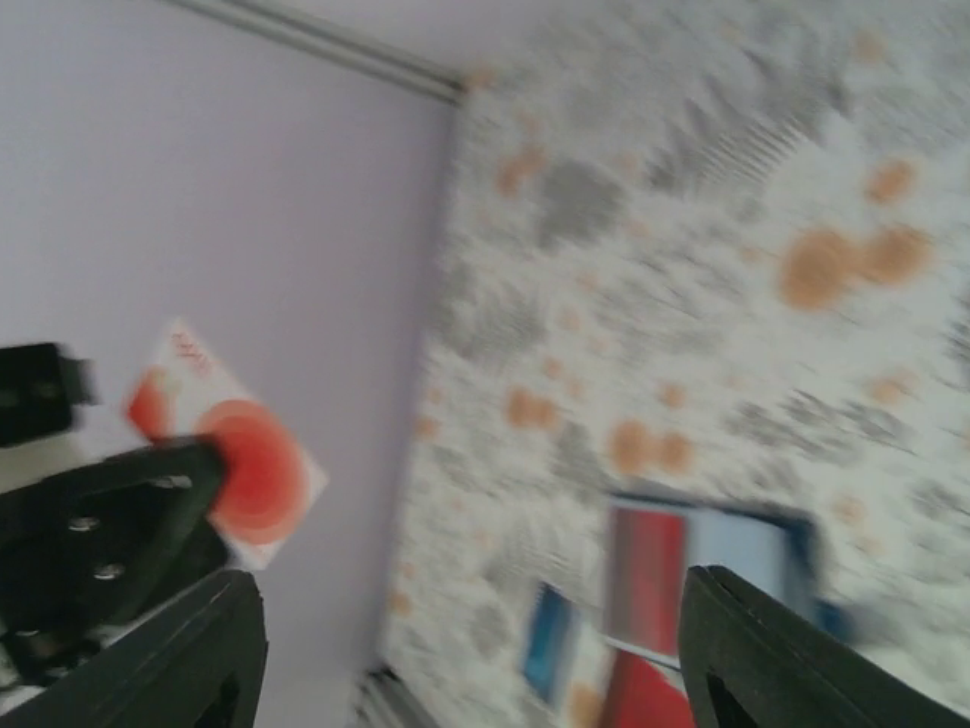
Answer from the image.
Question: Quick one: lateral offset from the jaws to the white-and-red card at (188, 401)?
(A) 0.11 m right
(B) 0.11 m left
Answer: B

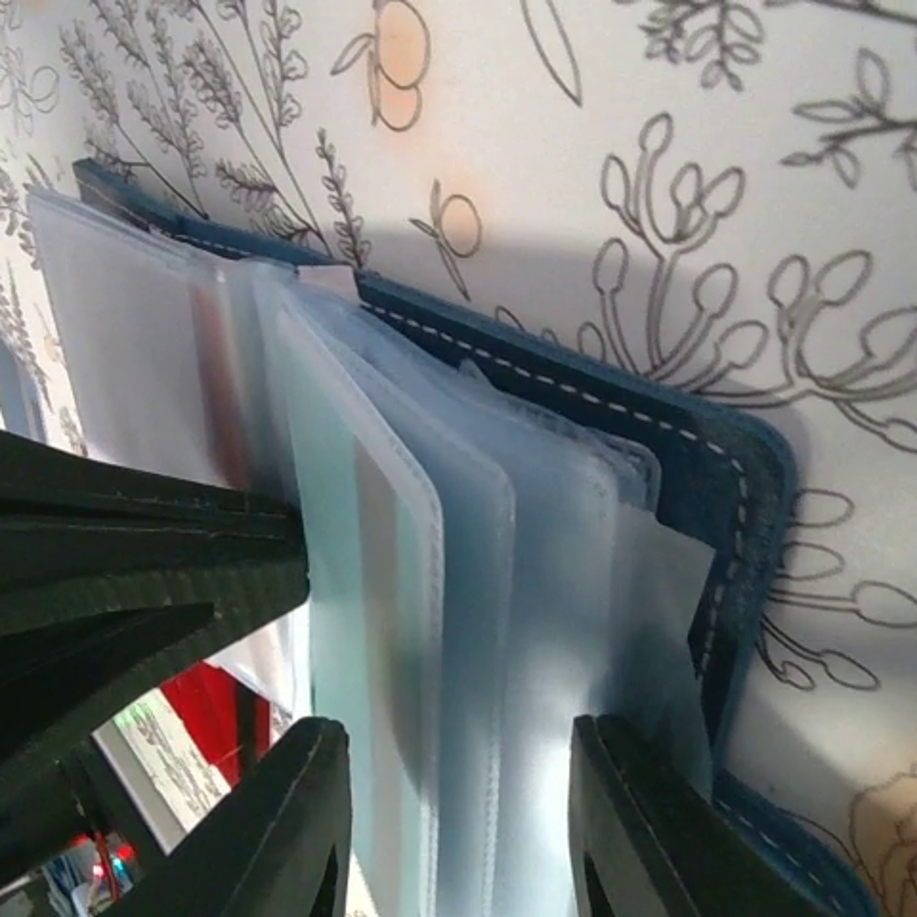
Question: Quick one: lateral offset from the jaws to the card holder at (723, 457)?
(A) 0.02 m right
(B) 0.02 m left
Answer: A

